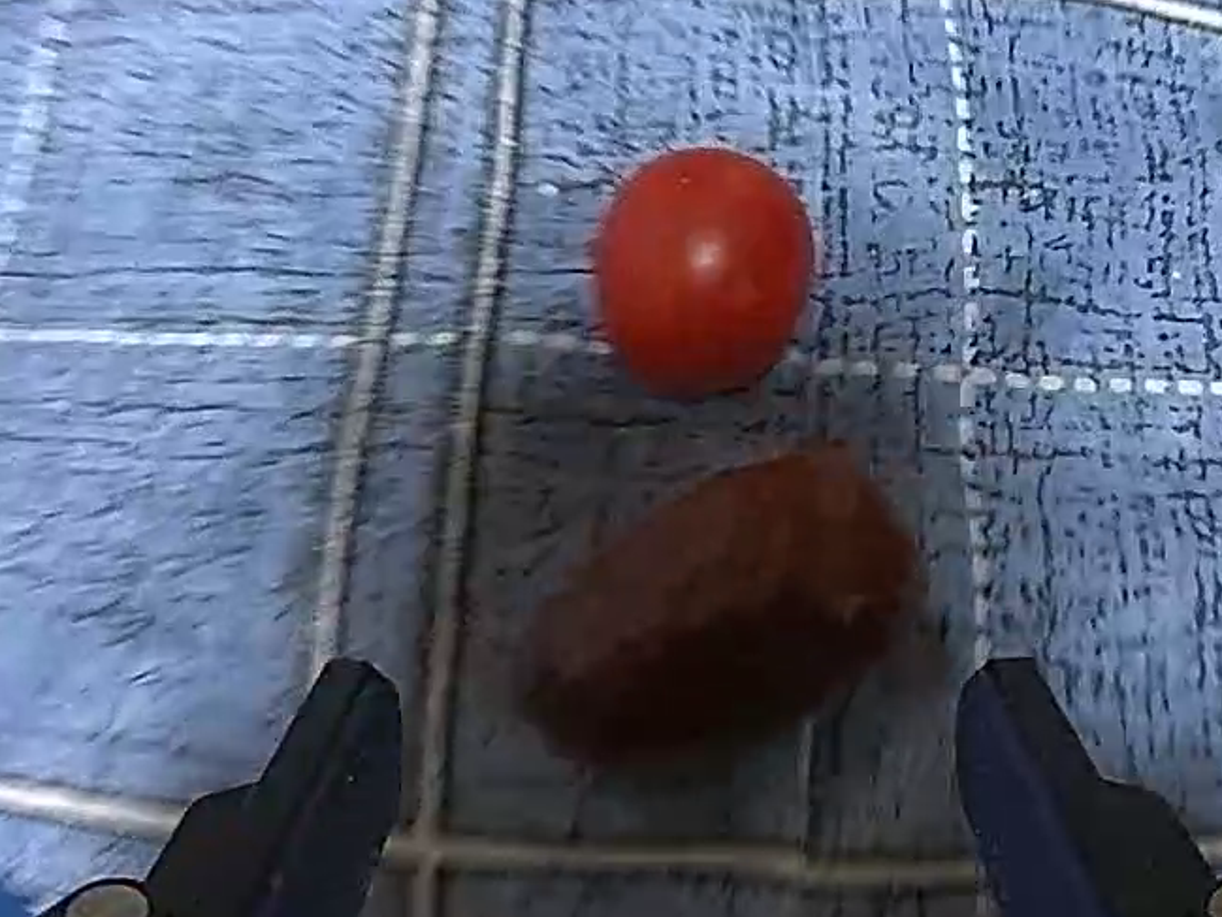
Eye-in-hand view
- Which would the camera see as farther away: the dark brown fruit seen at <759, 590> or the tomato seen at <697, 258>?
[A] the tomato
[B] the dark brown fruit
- A
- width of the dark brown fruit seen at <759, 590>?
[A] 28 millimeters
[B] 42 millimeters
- A
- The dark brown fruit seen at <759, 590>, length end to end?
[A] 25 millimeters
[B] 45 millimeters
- B
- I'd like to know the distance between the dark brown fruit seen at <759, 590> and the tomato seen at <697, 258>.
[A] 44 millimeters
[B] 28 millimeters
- A
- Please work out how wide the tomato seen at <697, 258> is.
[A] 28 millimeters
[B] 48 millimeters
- A
